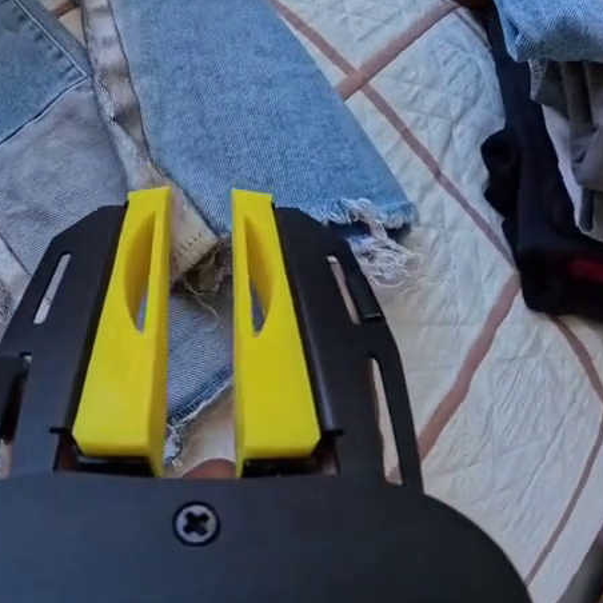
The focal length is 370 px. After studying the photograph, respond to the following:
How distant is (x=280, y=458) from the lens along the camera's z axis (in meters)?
0.067

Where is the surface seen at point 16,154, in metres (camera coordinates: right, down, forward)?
(-0.151, -0.077, 0.149)

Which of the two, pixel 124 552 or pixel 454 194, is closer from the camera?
pixel 124 552

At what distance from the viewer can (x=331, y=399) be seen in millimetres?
74

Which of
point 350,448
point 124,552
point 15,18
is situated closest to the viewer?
point 124,552

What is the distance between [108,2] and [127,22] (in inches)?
1.01

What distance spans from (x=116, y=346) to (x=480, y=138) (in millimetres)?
309

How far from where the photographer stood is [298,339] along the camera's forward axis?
8.2 cm

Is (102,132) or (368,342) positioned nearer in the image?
(368,342)

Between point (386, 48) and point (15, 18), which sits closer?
point (15, 18)

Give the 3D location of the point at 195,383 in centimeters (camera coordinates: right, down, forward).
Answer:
(-4.6, 3.8, 16.2)

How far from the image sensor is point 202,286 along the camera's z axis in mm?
171

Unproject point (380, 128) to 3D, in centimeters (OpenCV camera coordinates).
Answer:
(5.8, -11.3, 23.7)

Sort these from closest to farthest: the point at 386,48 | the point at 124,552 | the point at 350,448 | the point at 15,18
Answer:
the point at 124,552
the point at 350,448
the point at 15,18
the point at 386,48

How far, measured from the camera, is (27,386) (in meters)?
0.059

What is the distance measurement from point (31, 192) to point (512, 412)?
32.5 centimetres

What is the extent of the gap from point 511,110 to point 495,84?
0.169ft

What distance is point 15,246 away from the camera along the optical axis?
14.6cm

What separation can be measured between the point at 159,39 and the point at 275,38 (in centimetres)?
7.8

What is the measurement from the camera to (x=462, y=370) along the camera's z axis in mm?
228

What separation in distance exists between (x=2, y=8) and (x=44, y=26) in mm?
48

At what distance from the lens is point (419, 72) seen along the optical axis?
261 mm

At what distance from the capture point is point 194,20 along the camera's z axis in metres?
0.183
